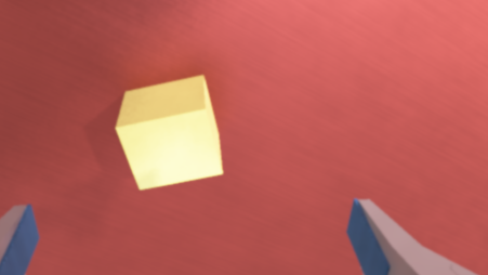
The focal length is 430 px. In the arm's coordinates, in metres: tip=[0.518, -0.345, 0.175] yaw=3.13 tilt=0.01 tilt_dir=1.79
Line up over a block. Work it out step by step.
Block: pixel (170, 132)
Spot straight below the gripper: (191, 41)
Gap right in the image ≈ -0.012 m
Gap up in the image ≈ -0.036 m
Image right, in the arm's axes = (cos(yaw), sin(yaw)) = (cos(3.13), sin(3.13)) = (-1.000, 0.012)
Image up, in the arm's axes = (-sin(yaw), cos(yaw)) = (-0.012, -1.000)
Move = gap right × image right + gap up × image up = -0.012 × (-1.000, 0.012) + (-0.036) × (-0.012, -1.000) = (0.012, 0.036) m
Target = tip + move = (0.518, -0.345) + (0.012, 0.036) = (0.530, -0.309) m
Length of the move = √(0.012² + 0.036²) = 0.038 m
Lined up already (within 0.02 m)? 0.038 ≥ 0.02, so no
